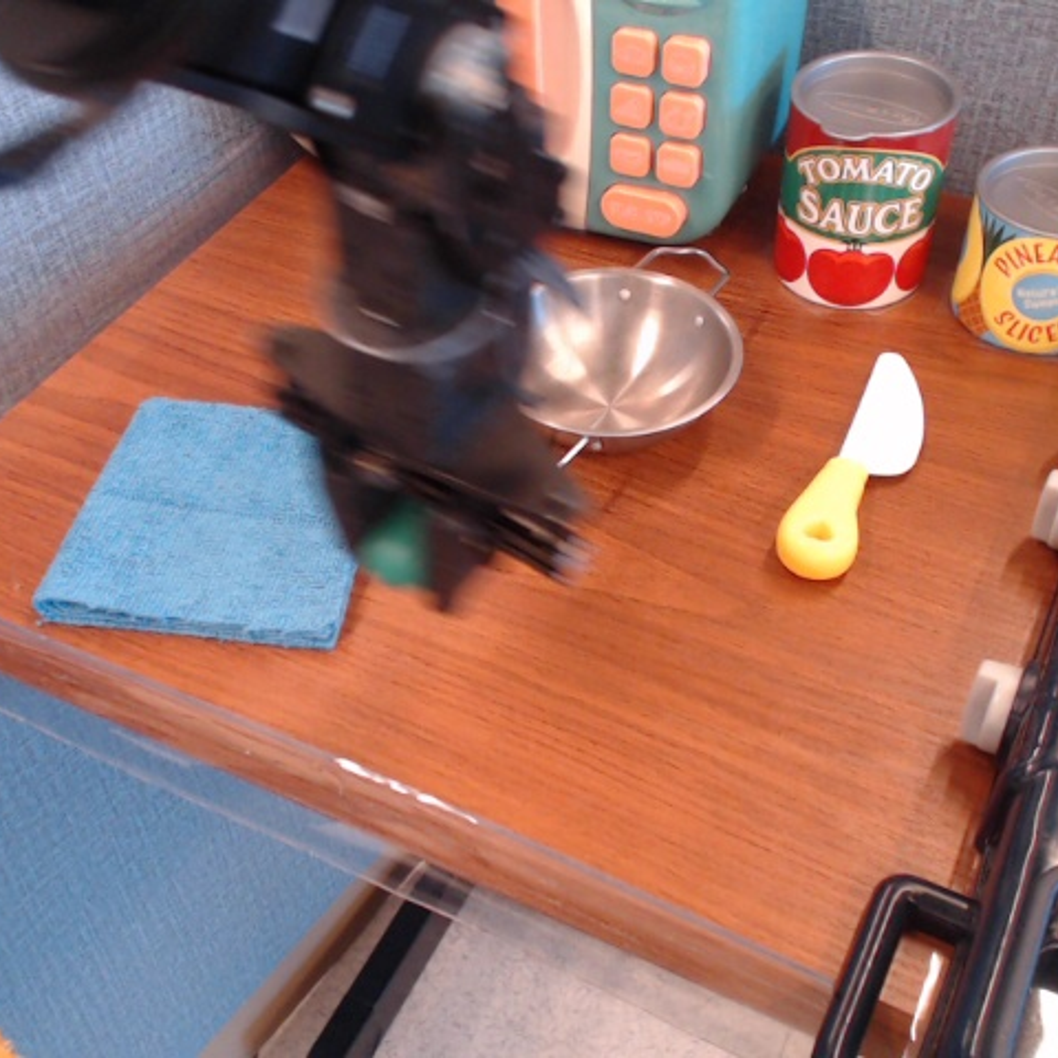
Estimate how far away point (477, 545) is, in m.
0.34
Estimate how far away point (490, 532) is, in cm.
34.6
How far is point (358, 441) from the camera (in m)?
0.35
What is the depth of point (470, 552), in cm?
34.4
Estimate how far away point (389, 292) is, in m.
0.29
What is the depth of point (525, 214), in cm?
27.8
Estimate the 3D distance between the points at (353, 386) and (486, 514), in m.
0.05
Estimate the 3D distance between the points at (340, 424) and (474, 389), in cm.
5.0
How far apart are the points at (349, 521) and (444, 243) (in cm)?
11.9
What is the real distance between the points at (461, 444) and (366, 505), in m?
0.05
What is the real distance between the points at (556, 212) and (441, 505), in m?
0.09
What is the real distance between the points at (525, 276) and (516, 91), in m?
0.05
